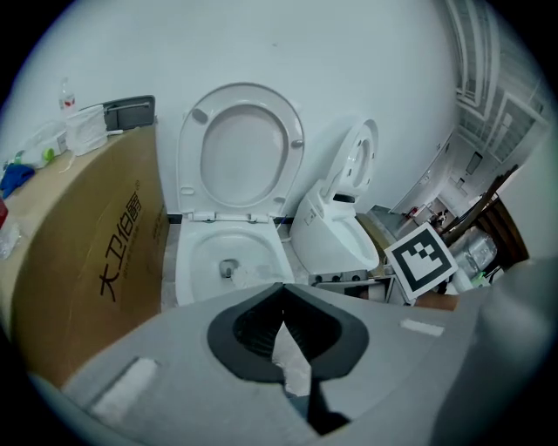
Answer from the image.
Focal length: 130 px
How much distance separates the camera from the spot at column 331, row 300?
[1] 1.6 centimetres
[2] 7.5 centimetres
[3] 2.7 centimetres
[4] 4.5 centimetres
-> 2
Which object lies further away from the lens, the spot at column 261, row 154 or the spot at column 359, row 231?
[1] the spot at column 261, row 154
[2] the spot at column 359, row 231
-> 2
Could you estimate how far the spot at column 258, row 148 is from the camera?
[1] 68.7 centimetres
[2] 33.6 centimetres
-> 2
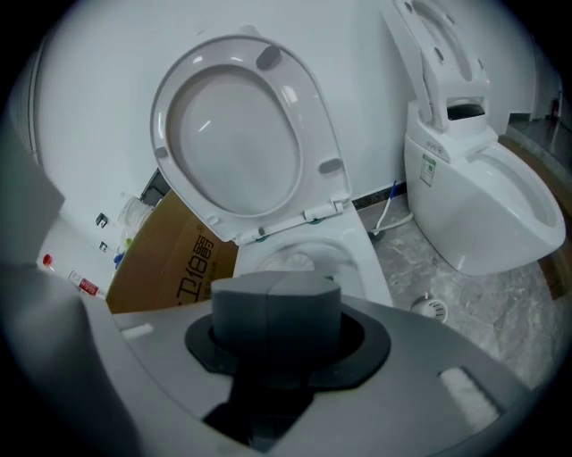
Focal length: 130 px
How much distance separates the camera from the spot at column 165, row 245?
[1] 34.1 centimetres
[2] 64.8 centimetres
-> 1
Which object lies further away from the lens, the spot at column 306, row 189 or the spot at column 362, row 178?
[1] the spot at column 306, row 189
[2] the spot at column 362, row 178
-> 2
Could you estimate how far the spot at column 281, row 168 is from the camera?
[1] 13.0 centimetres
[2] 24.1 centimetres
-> 2
